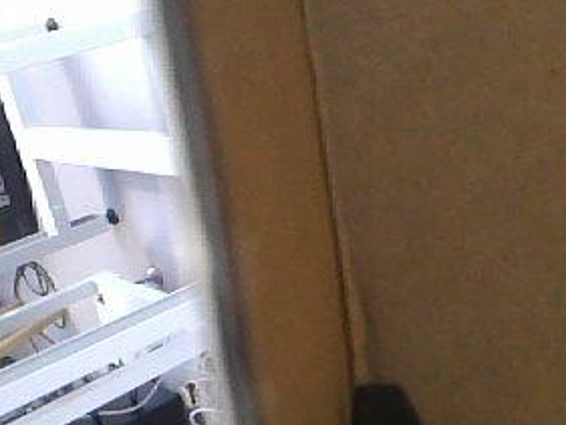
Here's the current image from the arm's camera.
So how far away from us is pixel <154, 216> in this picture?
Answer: Approx. 333.8 centimetres.
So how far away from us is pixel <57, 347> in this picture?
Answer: Approx. 233.4 centimetres.
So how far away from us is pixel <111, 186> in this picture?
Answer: Approx. 353.8 centimetres.
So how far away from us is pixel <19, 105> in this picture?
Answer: Approx. 376.2 centimetres.
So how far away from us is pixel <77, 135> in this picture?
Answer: Approx. 329.0 centimetres.
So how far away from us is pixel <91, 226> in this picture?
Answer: Approx. 370.5 centimetres.
